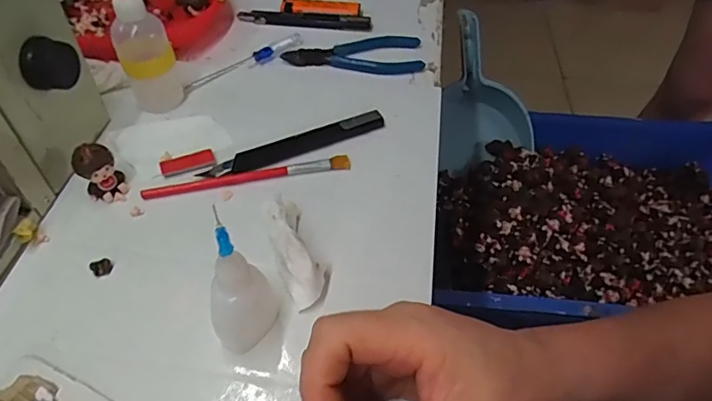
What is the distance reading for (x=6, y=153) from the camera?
29.4 centimetres

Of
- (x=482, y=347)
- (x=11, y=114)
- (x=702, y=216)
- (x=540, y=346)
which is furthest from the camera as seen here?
(x=702, y=216)

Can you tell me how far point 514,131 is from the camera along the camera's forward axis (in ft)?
2.770

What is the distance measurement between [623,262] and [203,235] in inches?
24.13

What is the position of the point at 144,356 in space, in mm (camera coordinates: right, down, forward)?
(-114, 84, 272)

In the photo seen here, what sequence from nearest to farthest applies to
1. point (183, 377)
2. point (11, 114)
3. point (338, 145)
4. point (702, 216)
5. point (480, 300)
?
1. point (183, 377)
2. point (11, 114)
3. point (338, 145)
4. point (480, 300)
5. point (702, 216)

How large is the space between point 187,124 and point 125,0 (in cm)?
9.4

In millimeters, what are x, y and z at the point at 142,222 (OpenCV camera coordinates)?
(-139, 14, 329)

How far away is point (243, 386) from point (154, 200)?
145 mm

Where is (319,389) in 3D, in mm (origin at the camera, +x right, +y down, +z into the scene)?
(-14, 72, 194)

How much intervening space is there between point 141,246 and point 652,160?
2.785 feet

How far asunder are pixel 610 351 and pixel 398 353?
130 mm

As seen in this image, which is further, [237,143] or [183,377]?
[237,143]

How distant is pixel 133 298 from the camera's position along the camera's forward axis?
0.968ft

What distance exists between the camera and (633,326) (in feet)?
0.926

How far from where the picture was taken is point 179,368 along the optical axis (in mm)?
269

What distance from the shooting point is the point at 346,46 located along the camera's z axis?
463mm

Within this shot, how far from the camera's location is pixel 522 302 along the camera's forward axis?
62.1 cm

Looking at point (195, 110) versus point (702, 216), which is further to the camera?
point (702, 216)

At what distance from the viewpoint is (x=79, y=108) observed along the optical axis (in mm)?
355

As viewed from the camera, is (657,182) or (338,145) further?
(657,182)

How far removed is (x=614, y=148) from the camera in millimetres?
860

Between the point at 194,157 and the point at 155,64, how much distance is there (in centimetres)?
8.0
